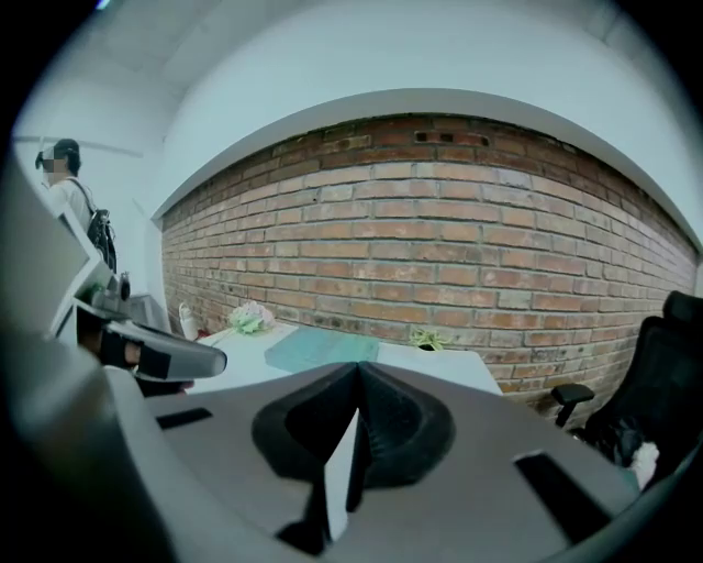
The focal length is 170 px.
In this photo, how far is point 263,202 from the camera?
0.575 m

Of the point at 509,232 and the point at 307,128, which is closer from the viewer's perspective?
the point at 509,232

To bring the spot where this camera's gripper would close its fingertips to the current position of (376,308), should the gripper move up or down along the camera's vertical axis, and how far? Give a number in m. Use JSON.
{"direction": "down", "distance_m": 0.032}

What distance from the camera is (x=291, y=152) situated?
1.692 ft

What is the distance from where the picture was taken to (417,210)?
42.2 cm

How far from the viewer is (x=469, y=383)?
28.3 centimetres

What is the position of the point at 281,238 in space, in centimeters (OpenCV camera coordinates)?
(-27.6, -15.2, 56.0)

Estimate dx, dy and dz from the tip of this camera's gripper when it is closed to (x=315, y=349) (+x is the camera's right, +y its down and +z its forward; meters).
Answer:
(-0.094, 0.113, 0.267)

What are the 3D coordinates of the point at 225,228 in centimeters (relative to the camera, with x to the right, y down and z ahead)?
(-64.3, -25.2, 66.1)

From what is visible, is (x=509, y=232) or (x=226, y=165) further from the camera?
(x=226, y=165)

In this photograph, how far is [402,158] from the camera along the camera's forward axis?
1.359 feet

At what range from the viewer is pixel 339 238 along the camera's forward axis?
49.6 centimetres

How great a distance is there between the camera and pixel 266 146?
0.495 meters

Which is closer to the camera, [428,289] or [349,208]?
[428,289]

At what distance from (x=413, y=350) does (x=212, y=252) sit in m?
1.036

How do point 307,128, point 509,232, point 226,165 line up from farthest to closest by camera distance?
point 226,165 > point 307,128 > point 509,232

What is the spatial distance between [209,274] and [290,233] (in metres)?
0.636

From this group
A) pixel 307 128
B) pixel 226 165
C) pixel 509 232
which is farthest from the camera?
pixel 226 165

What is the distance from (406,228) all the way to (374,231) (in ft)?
0.305

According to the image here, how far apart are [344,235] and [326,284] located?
16.2cm

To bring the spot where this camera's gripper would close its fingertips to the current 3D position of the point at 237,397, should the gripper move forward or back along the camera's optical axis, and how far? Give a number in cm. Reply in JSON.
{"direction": "back", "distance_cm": 5.8}

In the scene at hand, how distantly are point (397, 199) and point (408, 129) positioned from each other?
0.244 metres

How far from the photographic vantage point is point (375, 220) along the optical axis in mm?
461

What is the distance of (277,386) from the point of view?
66 mm

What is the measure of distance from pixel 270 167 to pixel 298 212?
267 millimetres

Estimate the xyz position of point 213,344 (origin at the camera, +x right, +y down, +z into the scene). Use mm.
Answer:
(-423, 190, 376)

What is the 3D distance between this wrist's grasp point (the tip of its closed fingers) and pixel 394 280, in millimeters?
376
